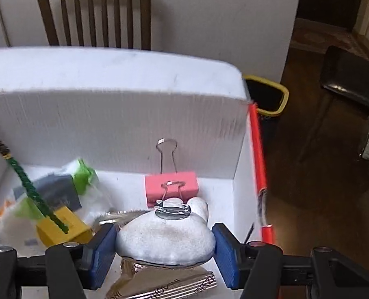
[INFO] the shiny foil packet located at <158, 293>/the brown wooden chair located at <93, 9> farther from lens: the brown wooden chair
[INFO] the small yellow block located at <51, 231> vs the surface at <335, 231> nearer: the small yellow block located at <51, 231>
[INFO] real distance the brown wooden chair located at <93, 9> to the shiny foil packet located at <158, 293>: 110cm
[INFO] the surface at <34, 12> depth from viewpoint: 112cm
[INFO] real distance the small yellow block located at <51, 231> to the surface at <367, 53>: 284cm
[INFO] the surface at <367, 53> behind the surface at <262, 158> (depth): 205cm
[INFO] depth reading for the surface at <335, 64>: 116cm
